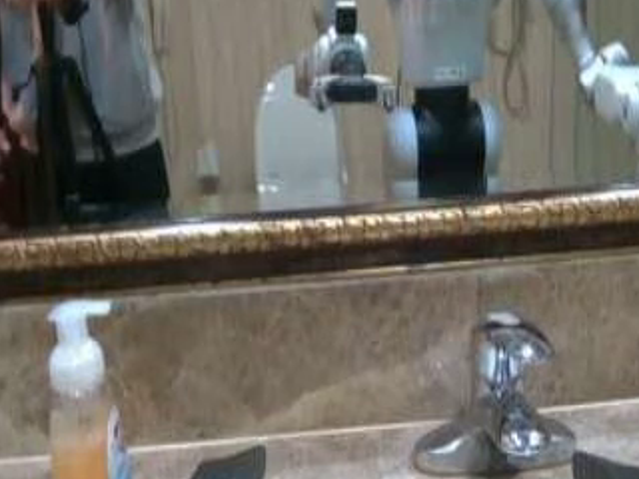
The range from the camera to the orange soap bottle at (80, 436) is 0.41 metres.
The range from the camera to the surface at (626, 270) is 0.52 metres.
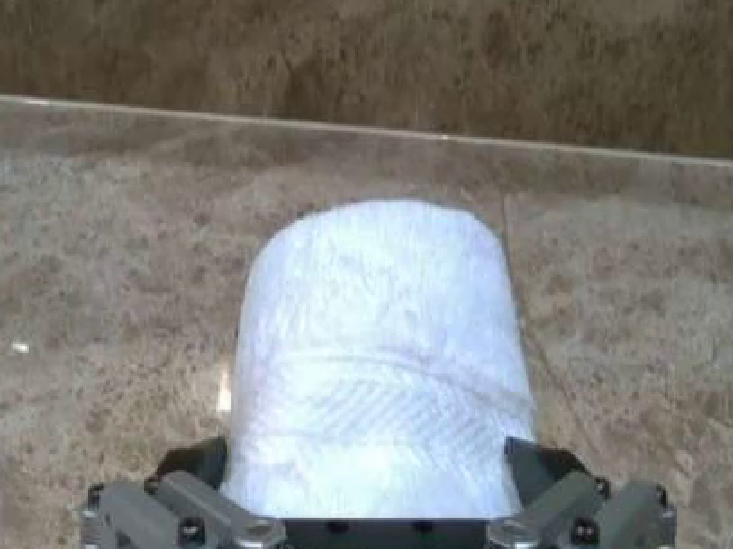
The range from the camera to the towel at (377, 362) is 0.19 metres.
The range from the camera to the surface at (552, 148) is 0.41 metres.
